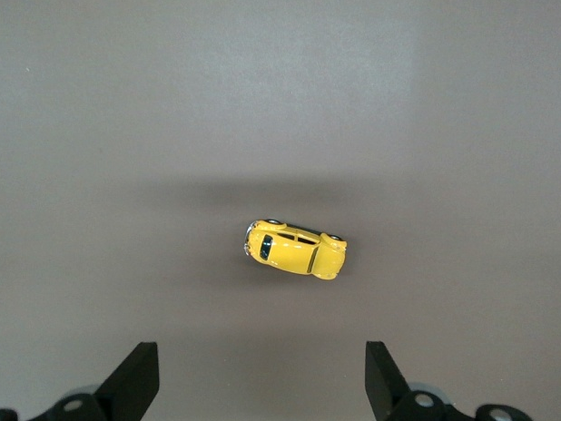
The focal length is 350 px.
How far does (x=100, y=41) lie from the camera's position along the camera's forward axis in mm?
344

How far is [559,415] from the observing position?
44.1 centimetres

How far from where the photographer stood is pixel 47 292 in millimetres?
406

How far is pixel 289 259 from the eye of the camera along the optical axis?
0.357 meters

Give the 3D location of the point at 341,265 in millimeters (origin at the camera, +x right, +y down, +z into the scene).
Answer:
(66, 59, 377)

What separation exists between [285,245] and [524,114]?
27.9cm

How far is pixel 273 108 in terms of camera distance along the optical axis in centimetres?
35.7

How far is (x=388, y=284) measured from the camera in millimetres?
400

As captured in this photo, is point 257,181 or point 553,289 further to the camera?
point 553,289

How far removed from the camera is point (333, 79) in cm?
35.0

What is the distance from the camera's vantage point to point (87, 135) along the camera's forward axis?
364 millimetres

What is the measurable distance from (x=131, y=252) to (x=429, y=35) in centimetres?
38.4

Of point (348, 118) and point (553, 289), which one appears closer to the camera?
point (348, 118)

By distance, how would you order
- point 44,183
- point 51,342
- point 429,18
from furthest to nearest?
point 51,342
point 44,183
point 429,18

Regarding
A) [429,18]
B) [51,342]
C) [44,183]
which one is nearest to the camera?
[429,18]

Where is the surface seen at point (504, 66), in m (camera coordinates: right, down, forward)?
(0.222, -0.143, 0.345)

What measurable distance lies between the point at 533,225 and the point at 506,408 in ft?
1.188

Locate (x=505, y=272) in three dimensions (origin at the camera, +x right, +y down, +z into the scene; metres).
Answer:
(0.258, 0.071, 0.395)

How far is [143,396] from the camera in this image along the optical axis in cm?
13.4

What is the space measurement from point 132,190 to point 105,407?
298 millimetres

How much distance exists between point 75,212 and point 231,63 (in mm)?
231

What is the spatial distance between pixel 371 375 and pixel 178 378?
0.365 meters

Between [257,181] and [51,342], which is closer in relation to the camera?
[257,181]
